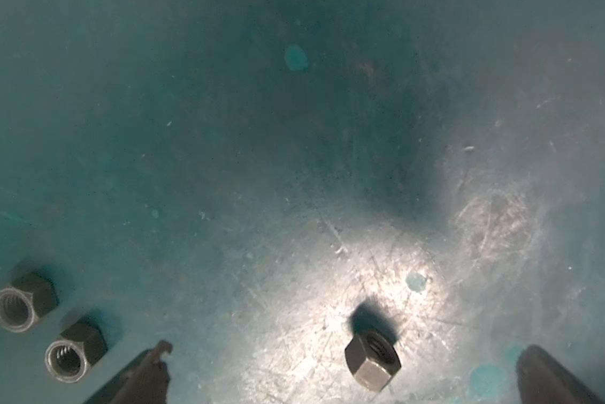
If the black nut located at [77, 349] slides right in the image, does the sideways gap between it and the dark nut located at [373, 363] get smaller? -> yes
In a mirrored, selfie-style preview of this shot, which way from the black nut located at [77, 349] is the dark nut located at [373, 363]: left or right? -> left
